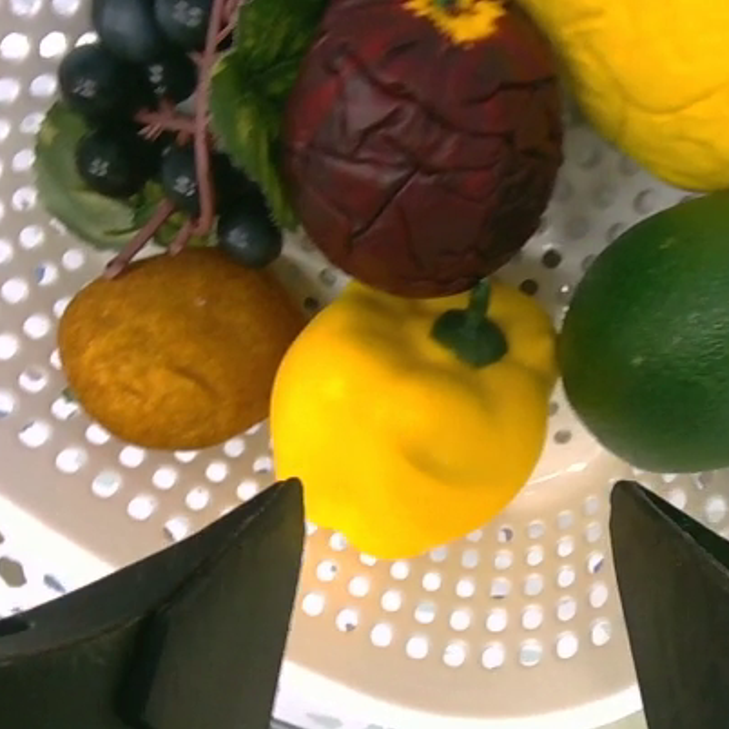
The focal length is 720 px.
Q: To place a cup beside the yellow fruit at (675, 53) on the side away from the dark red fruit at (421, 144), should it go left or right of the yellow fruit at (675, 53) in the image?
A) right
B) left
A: A) right
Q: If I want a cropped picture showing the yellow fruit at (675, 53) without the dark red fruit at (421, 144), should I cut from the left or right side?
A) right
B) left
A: B) left
